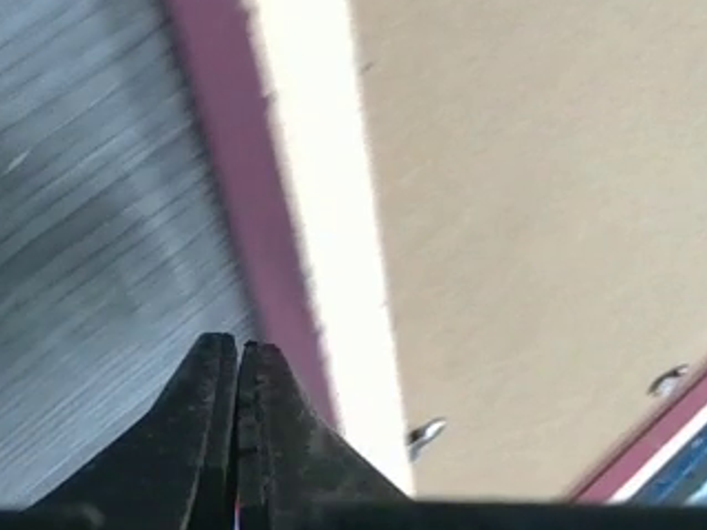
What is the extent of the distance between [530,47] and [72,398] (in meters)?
0.104

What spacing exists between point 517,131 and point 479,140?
0.039 ft

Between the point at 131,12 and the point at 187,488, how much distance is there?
67mm

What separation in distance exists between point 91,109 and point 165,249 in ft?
0.102

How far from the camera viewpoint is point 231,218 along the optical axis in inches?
6.16

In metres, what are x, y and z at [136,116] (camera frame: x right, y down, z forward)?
(-0.031, -0.021, 0.132)

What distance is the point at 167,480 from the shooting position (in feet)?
0.286

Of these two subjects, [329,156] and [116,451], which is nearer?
[116,451]

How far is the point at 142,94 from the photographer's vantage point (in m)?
0.131

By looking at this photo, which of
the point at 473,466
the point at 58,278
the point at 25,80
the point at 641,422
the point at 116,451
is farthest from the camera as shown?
the point at 641,422

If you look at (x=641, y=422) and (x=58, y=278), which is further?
(x=641, y=422)

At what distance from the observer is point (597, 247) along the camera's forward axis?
248 mm

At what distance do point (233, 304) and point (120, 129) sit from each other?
1.90 inches

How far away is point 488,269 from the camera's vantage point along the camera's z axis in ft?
0.704

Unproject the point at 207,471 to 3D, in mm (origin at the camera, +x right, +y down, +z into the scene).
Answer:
(-14, 19, 90)

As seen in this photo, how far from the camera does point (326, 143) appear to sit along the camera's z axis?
0.138m

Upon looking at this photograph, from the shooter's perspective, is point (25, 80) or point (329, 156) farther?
point (329, 156)

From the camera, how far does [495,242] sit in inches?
8.32

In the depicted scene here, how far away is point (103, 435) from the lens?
0.539ft

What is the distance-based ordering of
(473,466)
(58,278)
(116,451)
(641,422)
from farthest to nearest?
(641,422) > (473,466) > (58,278) > (116,451)

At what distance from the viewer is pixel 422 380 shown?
0.717 ft

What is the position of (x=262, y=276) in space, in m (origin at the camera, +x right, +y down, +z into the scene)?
(-0.016, 0.002, 0.163)

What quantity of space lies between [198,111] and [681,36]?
0.128 m
